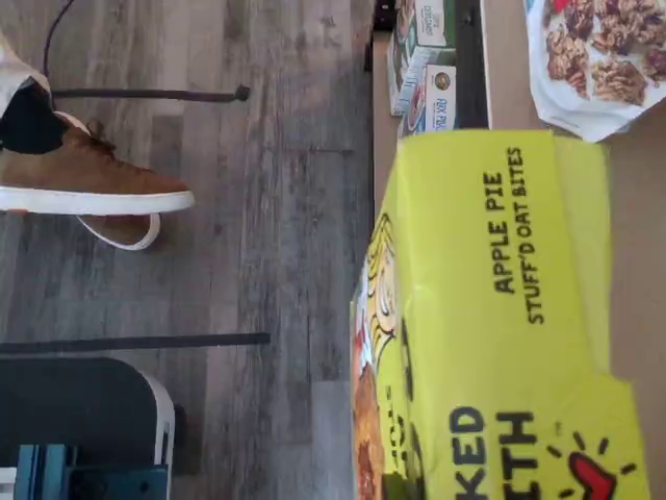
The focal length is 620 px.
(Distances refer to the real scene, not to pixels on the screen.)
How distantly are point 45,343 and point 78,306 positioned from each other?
2.98 inches

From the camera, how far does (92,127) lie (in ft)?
3.097

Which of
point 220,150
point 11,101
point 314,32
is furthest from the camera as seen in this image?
point 314,32

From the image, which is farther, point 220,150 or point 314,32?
point 314,32

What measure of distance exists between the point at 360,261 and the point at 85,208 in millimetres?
453

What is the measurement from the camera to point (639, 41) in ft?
0.972

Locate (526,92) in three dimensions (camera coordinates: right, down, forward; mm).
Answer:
(111, -102, 381)

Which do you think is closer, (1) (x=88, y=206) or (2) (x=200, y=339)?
(1) (x=88, y=206)

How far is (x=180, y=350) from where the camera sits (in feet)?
3.403

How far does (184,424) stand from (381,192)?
49.7 cm

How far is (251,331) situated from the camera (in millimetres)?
1053

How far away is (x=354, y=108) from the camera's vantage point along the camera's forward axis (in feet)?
3.930

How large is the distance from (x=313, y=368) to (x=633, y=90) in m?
0.792

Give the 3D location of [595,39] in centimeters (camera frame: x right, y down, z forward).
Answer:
(12.7, -11.1, 31.7)

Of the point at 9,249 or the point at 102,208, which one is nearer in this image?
the point at 102,208

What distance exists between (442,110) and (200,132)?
19.44 inches

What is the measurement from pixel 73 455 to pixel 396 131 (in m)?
0.732

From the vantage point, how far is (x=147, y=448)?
0.662 meters

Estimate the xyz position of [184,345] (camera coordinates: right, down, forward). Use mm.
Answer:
(-260, 139, 1040)

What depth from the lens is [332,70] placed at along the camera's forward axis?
48.13 inches

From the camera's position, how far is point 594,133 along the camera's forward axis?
36.2 cm

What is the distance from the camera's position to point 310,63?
1225mm

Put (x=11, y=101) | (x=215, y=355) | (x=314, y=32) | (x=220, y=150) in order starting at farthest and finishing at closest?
(x=314, y=32) → (x=220, y=150) → (x=215, y=355) → (x=11, y=101)
